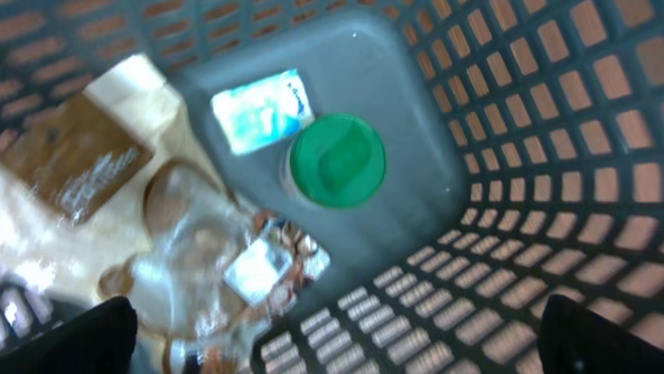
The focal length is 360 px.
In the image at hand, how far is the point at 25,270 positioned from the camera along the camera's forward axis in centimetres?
21.7

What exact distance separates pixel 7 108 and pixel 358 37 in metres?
0.278

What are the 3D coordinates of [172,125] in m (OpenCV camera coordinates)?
(-0.115, -0.044, 0.261)

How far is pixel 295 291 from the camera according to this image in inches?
12.05

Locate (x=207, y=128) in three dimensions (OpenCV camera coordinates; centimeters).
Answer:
(-10.5, -5.0, 30.7)

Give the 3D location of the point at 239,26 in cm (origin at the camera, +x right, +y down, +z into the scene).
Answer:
(-7.0, -12.1, 27.3)

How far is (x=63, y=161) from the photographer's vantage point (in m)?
0.229

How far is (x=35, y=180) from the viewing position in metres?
0.222

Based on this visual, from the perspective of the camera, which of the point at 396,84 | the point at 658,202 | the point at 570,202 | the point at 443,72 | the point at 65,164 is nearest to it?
the point at 658,202

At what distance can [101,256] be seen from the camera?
0.241 m

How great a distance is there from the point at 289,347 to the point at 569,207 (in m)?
0.227

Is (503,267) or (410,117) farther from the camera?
(410,117)

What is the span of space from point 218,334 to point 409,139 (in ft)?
0.794

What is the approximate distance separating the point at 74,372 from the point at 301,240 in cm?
24.5

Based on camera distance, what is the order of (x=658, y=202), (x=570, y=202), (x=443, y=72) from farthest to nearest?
(x=443, y=72) > (x=570, y=202) > (x=658, y=202)

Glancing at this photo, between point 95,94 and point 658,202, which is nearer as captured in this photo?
point 658,202

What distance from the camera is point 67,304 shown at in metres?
0.261

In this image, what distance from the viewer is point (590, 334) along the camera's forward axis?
6.4cm

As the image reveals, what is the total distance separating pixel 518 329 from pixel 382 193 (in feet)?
0.868

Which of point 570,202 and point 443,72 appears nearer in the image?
point 570,202

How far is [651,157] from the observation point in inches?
8.34

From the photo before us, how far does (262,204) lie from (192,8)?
0.517ft

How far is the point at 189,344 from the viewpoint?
26.7 centimetres
